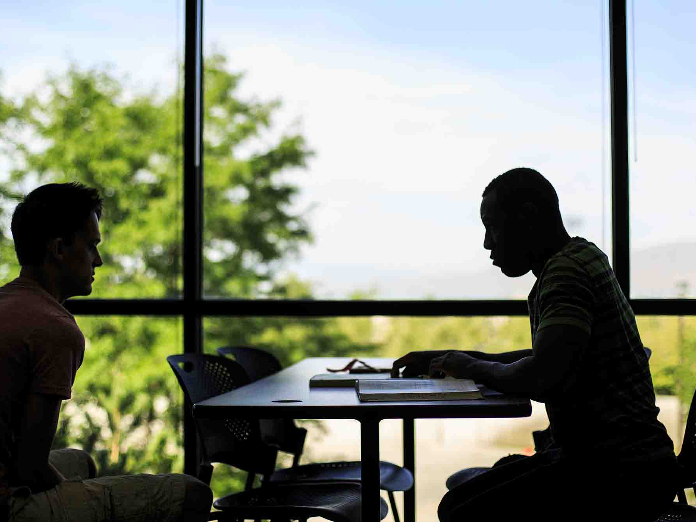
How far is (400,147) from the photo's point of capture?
157 inches

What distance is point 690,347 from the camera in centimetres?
377

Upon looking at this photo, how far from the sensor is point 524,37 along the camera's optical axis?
3.95 m

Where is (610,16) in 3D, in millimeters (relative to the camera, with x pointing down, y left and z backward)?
(-1126, -1211, -3885)

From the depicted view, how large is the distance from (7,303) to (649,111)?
3.02 metres

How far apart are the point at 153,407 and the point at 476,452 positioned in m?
1.57

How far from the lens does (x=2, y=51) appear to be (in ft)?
13.8

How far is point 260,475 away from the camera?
421 cm

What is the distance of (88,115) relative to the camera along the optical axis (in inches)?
165

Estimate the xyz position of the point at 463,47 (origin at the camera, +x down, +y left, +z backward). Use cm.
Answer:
(-100, -54, -396)

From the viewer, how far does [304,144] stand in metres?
4.02

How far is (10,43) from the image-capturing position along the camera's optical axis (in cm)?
422

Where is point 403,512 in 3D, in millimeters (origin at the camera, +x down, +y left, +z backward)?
(1057, -233, -3537)

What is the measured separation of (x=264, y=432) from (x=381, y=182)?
1.38 m

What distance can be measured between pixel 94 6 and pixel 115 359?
5.75 ft

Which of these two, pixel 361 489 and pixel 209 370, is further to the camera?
pixel 209 370

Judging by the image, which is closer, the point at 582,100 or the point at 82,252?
the point at 82,252

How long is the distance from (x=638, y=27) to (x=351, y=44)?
4.35 ft

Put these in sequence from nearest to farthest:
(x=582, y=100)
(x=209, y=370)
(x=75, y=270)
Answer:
(x=75, y=270) < (x=209, y=370) < (x=582, y=100)

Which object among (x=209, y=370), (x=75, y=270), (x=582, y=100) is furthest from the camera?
(x=582, y=100)

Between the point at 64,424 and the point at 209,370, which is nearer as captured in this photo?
the point at 209,370

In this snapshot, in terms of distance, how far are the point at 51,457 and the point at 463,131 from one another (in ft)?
7.94

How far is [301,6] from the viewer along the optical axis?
4051mm
